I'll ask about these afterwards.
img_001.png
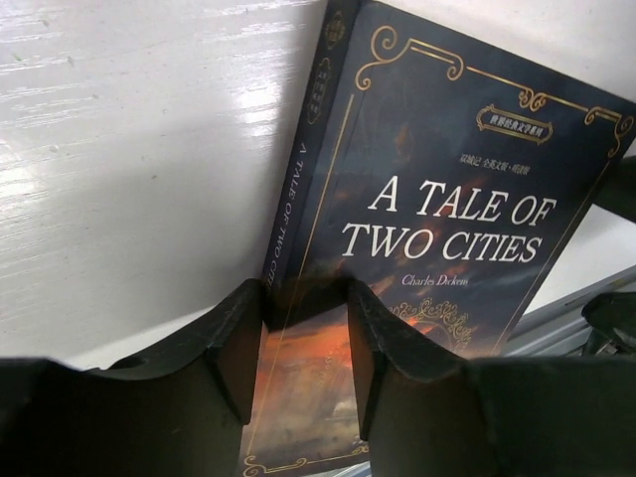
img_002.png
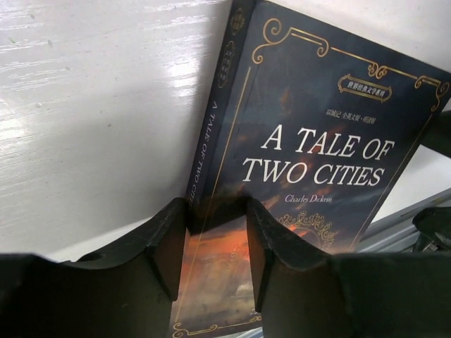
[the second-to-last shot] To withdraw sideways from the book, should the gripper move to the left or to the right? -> left
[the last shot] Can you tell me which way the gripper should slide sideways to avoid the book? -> left
